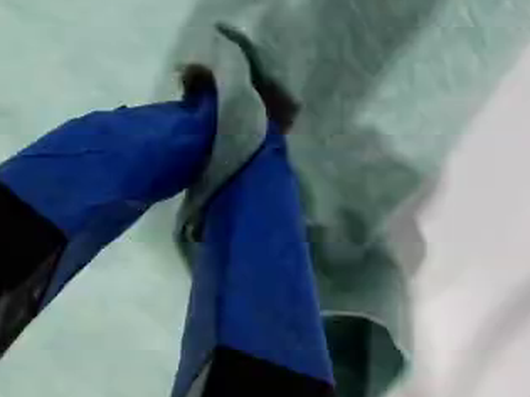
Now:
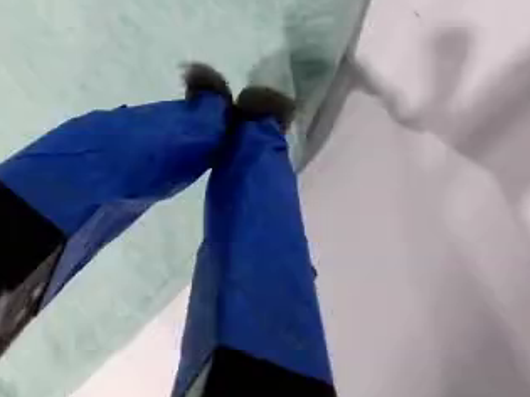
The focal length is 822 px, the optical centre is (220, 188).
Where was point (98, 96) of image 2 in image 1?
[70, 356]
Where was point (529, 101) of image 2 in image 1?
out of view
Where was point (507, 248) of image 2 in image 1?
out of view
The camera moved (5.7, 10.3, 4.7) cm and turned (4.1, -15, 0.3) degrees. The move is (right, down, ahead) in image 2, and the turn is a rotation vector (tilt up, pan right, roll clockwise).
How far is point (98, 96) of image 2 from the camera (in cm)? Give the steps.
In image 1: (70, 356)
Lens distortion: small
Corrected for the turn = (70, 356) rotated by (-4.1, 15, -0.3) degrees = (287, 416)
Shift in y = 416 - 96 = 320 px
Pixels from centre = 416 - 188 = 228 px
Depth = (focal length · move down - pixels from centre · move ahead) / shift = (822 · 10.3 - 228 · 4.7) / 320 = (8466.6 - 1071.6) / 320 = 7395 / 320 = 23.1 cm
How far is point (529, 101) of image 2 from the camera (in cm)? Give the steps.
In image 1: out of view, so can't triangulate
Depth by eye ≈ 16.1 cm
